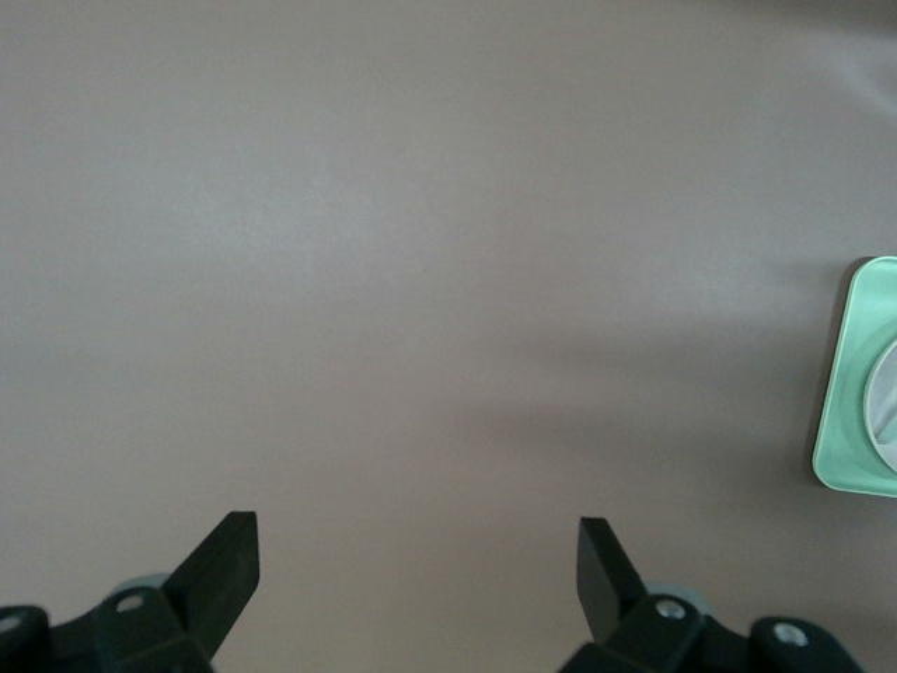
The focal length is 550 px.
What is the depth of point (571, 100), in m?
0.57
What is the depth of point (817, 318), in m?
0.60
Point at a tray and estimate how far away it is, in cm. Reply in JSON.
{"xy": [848, 405], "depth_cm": 60.7}
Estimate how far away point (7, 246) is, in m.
0.58
